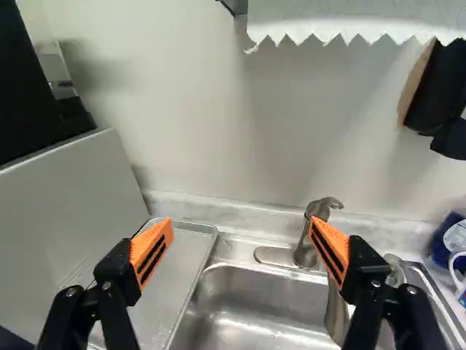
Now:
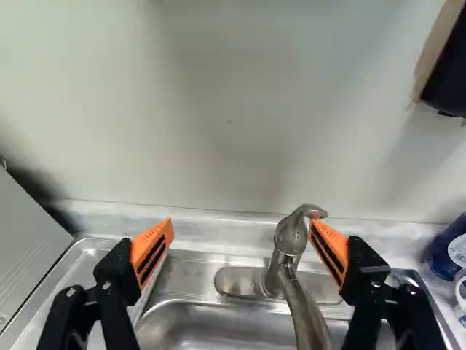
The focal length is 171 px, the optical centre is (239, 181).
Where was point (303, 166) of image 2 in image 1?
[326, 169]
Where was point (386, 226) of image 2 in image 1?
[392, 221]
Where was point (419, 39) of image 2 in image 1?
[397, 91]
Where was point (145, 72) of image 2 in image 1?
[232, 106]
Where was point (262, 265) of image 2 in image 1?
[291, 247]
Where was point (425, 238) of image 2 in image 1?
[426, 233]
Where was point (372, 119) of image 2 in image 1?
[372, 138]
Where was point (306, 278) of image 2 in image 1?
hidden
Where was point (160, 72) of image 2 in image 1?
[241, 107]
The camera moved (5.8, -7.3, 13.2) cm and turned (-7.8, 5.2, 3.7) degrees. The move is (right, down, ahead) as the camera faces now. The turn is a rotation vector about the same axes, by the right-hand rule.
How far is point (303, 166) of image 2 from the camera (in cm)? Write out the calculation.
In image 1: (326, 169)
Lens distortion: small
Corrected for the turn = (326, 169) rotated by (7.8, -5.2, -3.7) degrees = (307, 141)
Shift in y = 141 − 166 = -25 px
Pixels from centre = 141 − 181 = -40 px
Depth = (focal length × move down − pixels from centre × move ahead) / shift = (171 × (-7.3) − (-40) × 13.2) / (-25) = (-1248.3 − (-528)) / (-25) = -720.3 / (-25) = 28.8 cm
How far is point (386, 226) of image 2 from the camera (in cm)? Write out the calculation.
In image 1: (392, 221)
Lens distortion: small
Corrected for the turn = (392, 221) rotated by (7.8, -5.2, -3.7) degrees = (365, 187)
Shift in y = 187 − 226 = -39 px
Pixels from centre = 187 − 181 = 6 px
Depth = (focal length × move down − pixels from centre × move ahead) / shift = (171 × (-7.3) − 6 × 13.2) / (-39) = (-1248.3 − 79.2) / (-39) = -1327.5 / (-39) = 34.0 cm
